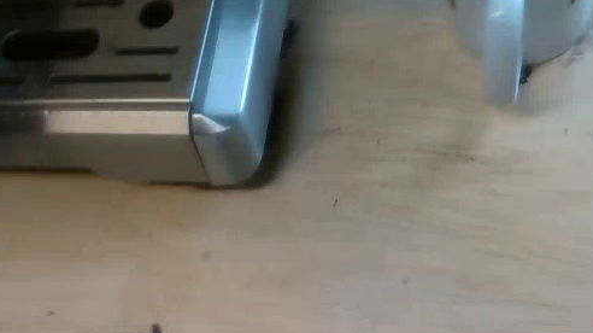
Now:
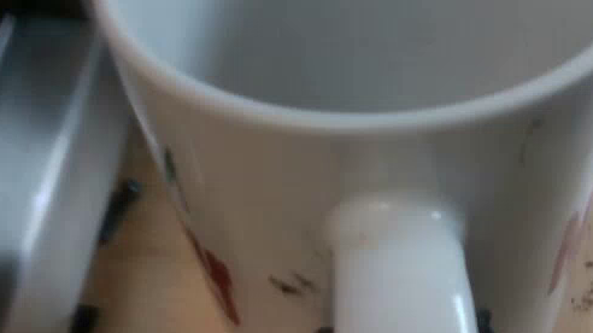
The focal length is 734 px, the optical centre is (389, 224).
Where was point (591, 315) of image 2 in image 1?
[571, 67]
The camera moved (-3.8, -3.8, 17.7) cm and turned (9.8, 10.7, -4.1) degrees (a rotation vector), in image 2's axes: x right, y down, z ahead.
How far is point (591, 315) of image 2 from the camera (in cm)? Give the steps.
Match in image 1: (571, 67)
Lens distortion: small
With the camera's turn undone = (571, 67) rotated by (-9.8, -10.7, 4.1) degrees = (434, 206)
Shift in x = 434 - 591 = -157 px
Pixels from centre = 434 - 389 = 45 px
Depth = (focal length × move right - pixels from centre × move ahead) / shift = (734 × (-3.8) - 45 × 17.7) / (-157) = (-2789.2 - 796.5) / (-157) = -3585.7 / (-157) = 22.8 cm
